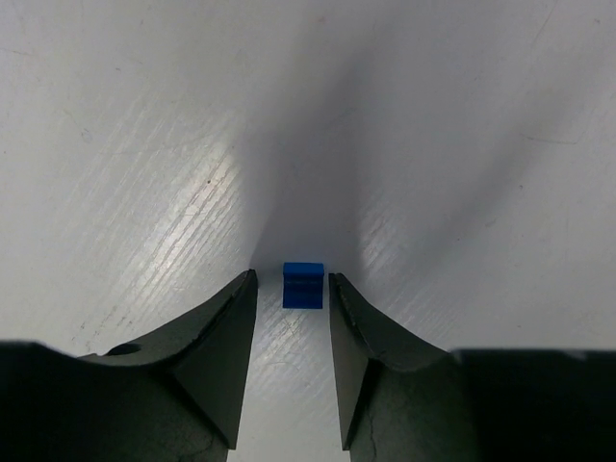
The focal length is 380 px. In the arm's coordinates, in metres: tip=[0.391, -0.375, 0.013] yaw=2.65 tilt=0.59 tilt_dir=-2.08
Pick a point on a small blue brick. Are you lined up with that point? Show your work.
Small blue brick: at (302, 288)
Spot straight below the gripper: (291, 278)
Gap right in the picture ≈ 0.004 m
Gap up in the picture ≈ -0.003 m
Picture right, in the arm's axes = (cos(yaw), sin(yaw)) = (cos(2.65), sin(2.65)) = (-0.882, 0.472)
Picture up, in the arm's axes = (-sin(yaw), cos(yaw)) = (-0.472, -0.882)
Move = gap right × picture right + gap up × picture up = 0.004 × (-0.882, 0.472) + (-0.003) × (-0.472, -0.882) = (-0.002, 0.005) m
Goal = tip + move = (0.391, -0.375) + (-0.002, 0.005) = (0.389, -0.370) m
Length of the move = √((-0.002)² + 0.005²) = 0.005 m
Lined up (within 0.02 m)? 0.005 < 0.02, so yes
